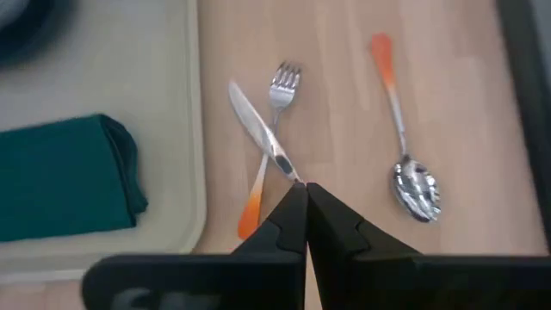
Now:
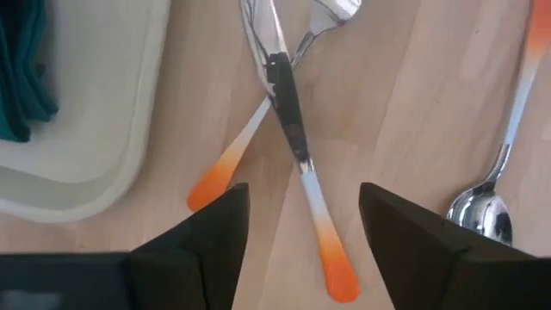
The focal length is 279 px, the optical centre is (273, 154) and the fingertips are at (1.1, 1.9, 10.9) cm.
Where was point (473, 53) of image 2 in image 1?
[362, 96]
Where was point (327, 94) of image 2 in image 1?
[296, 142]
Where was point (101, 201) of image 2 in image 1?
[187, 248]
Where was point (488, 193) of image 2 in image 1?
[407, 160]
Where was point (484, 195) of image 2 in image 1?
[405, 162]
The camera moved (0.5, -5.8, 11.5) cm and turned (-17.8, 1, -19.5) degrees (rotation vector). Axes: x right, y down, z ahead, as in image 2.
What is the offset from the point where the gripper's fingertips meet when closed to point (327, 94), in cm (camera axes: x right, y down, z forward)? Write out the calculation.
In image 1: (296, 142)
Lens distortion: small
Without the rotation = (296, 142) rotated by (17.8, -1, 19.5) degrees = (311, 61)
Disparity in y = 61 - 94 = -33 px
Pixels from centre = 61 - 154 = -93 px
Depth = (focal length * move down - pixels from centre * move ahead) / disparity = (279 * (-5.8) - (-93) * 11.5) / (-33) = (-1618.2 - (-1069.5)) / (-33) = -548.7 / (-33) = 16.6 cm
Right of the camera = (x - centre x) * depth / focal length = (327 - 273) * 16.6 / 279 = 3.2 cm
Down from the camera = (y - centre y) * depth / focal length = (94 - 154) * 16.6 / 279 = -3.6 cm
Offset = (right, down, depth) - fingertips = (3.2, -3.6, 16.6) - (1.1, 1.9, 10.9) = (2.1, -5.5, 5.7) cm
Between the fingers? no
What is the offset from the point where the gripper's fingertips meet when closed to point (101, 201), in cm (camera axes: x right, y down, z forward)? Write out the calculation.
In image 1: (187, 248)
Lens distortion: small
Without the rotation = (187, 248) rotated by (17.8, -1, 19.5) degrees = (174, 127)
Disparity in y = 127 - 201 = -74 px
Pixels from centre = 127 - 154 = -27 px
Depth = (focal length * move down - pixels from centre * move ahead) / disparity = (279 * (-5.8) - (-27) * 11.5) / (-74) = (-1618.2 - (-310.5)) / (-74) = -1307.7 / (-74) = 17.7 cm
Right of the camera ~ -11.1 cm
Down from the camera ~ 3.1 cm
Offset = (right, down, depth) - fingertips = (-11.1, 3.1, 17.7) - (1.1, 1.9, 10.9) = (-12.2, 1.2, 6.8) cm
Between the fingers? no
